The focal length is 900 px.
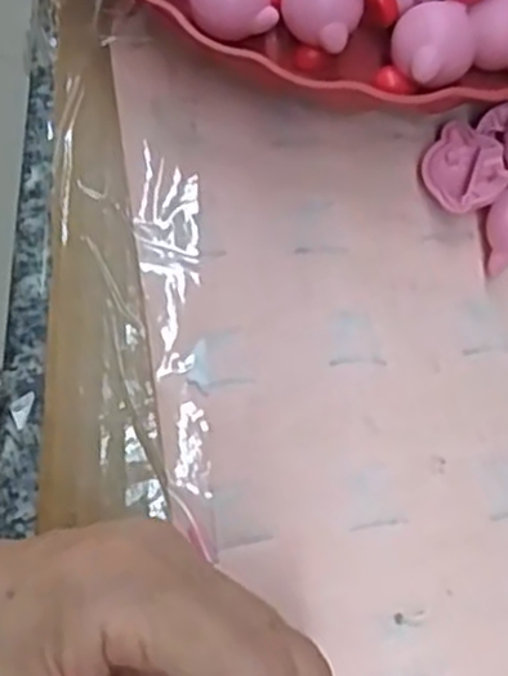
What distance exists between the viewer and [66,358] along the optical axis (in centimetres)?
29.3

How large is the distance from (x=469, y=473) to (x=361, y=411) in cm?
3.9

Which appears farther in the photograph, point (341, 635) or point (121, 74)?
point (121, 74)

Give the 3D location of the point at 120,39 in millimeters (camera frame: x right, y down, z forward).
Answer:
(-50, -113, 328)

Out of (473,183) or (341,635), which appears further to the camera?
(473,183)

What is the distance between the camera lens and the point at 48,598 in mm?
211

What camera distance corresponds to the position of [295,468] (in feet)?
0.955

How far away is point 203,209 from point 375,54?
0.089m

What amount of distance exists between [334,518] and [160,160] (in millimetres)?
135

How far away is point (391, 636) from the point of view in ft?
0.919

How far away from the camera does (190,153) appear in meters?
0.318

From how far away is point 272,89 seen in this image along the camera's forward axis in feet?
1.081

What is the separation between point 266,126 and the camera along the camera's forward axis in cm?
32.6

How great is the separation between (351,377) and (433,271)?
0.162 ft

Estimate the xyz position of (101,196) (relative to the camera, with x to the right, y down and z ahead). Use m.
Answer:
(-0.053, -0.050, 0.310)

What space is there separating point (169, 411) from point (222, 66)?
130 mm

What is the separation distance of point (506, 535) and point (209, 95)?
18.0cm

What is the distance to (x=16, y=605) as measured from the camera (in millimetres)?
213

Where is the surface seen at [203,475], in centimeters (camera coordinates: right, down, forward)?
(-1.6, 4.2, 28.6)

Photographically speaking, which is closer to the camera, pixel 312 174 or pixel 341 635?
pixel 341 635

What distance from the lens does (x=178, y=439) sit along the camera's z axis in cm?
28.8
